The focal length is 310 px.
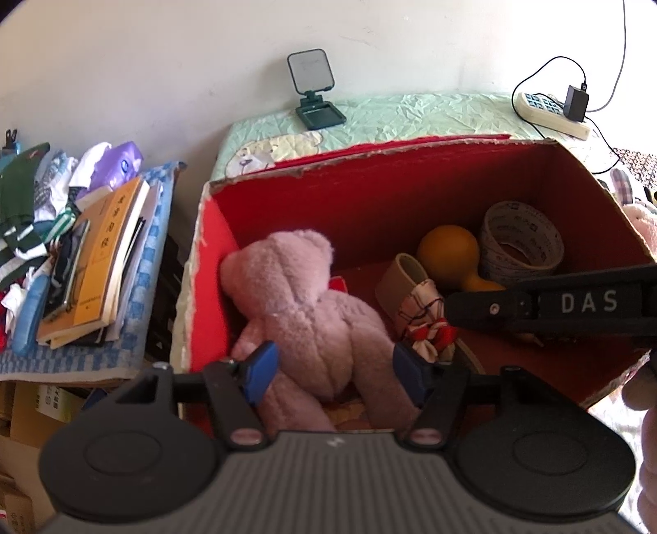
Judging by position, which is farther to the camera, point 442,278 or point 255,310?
point 442,278

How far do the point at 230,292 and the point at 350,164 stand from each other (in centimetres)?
11.6

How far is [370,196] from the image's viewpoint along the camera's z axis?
22.5cm

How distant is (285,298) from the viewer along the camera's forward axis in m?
0.175

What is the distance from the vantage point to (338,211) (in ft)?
0.756

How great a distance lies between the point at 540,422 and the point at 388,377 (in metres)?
0.107

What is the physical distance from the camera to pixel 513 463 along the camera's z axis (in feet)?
0.152

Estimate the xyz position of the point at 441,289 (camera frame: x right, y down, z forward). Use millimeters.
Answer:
(90, 14, 255)

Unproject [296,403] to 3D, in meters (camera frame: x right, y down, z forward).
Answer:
(-0.022, 0.068, 0.150)

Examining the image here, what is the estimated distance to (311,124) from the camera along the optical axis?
1.545ft

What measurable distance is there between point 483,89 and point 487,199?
0.484 metres

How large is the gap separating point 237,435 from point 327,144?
0.438 m

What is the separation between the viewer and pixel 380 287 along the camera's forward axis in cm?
25.6

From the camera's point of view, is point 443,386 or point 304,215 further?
point 304,215

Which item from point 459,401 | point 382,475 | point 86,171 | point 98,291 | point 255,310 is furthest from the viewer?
point 86,171

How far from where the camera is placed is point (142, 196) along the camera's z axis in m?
0.399

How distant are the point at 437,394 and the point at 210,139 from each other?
65.2 cm

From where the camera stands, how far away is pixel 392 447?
0.057m

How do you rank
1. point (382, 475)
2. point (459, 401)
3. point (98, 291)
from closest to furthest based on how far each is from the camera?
point (382, 475)
point (459, 401)
point (98, 291)

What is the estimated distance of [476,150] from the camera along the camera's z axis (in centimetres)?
20.5

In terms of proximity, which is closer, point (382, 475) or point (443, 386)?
point (382, 475)

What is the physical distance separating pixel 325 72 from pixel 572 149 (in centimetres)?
47.5

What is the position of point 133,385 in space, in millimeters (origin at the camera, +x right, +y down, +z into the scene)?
(-63, 34, 74)
